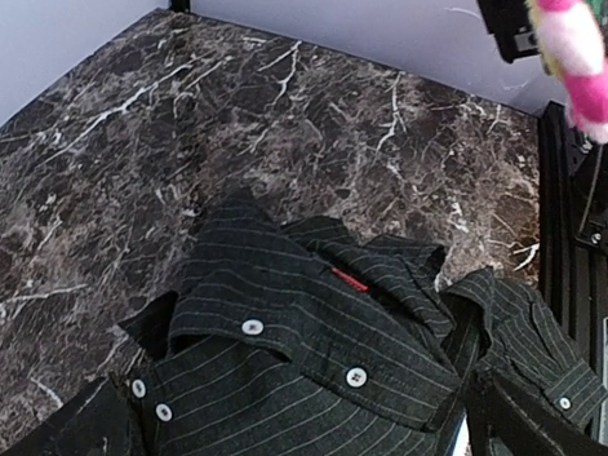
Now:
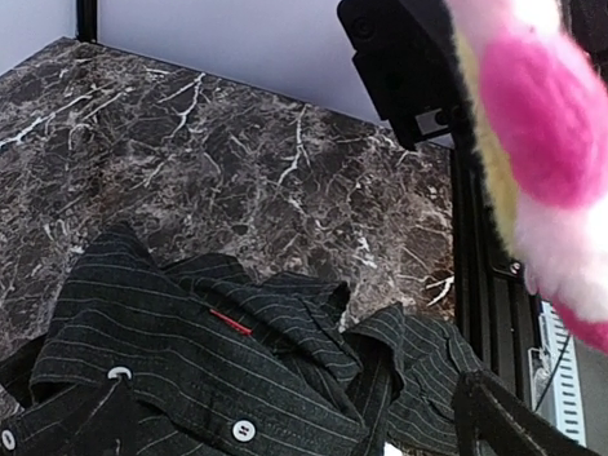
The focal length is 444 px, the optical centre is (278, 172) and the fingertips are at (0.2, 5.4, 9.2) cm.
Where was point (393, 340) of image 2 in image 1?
[484, 301]
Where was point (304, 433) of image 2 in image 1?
[407, 380]
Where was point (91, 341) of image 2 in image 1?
[225, 298]
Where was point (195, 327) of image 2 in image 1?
[318, 284]
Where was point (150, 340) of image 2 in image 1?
[277, 296]
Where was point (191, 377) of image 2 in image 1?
[312, 329]
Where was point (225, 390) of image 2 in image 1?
[341, 341]
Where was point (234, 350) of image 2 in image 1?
[352, 305]
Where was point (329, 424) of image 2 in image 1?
[430, 373]
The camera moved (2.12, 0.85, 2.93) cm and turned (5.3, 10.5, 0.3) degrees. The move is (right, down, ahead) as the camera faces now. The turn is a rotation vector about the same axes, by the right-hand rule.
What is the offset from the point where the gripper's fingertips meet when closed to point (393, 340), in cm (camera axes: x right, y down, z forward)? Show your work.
Same point in image 1: (484, 301)
Lens distortion: too large to triangulate
Estimated depth ~ 31.5 cm
Right of the camera ~ 8.7 cm
Down from the camera ~ 12.8 cm
Offset = (right, down, depth) - fingertips = (8.7, 12.8, 31.5) - (0.2, 5.4, 9.2) = (8.5, 7.4, 22.3) cm
Would the fingertips close on that exact spot? no
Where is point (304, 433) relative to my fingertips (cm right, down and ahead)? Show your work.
Same point in image 1: (407, 380)
Lens distortion: too large to triangulate
Estimated depth ~ 20.7 cm
Right of the camera ~ 1.3 cm
Down from the camera ~ 13.8 cm
Offset = (right, down, depth) - fingertips = (1.3, 13.8, 20.7) - (0.2, 5.4, 9.2) = (1.1, 8.4, 11.5) cm
Would the fingertips close on that exact spot? no
